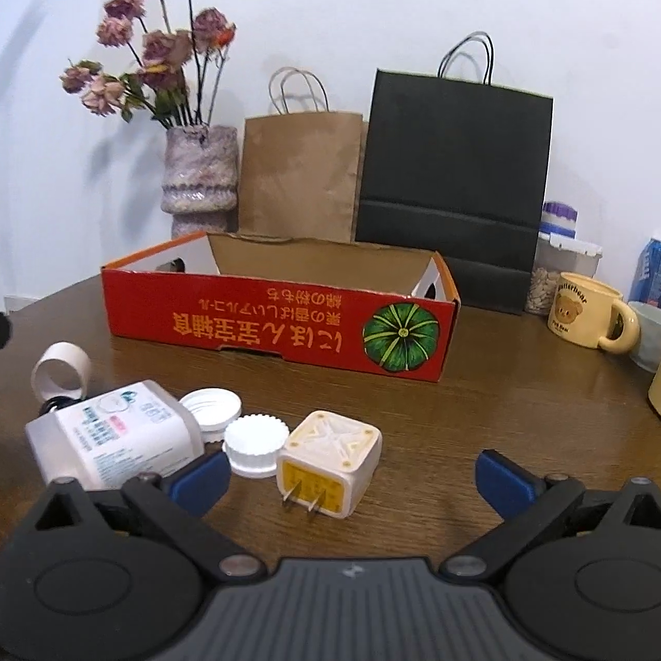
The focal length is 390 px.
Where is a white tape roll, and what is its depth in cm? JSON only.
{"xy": [61, 374], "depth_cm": 23.5}
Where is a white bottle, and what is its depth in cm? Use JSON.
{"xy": [116, 444], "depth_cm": 14.5}
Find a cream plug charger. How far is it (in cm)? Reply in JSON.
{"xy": [328, 462], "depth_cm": 17.3}
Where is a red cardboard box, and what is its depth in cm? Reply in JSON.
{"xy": [276, 325], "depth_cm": 30.8}
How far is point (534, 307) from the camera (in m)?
0.526
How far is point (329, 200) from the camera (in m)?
0.549
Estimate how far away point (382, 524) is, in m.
0.181
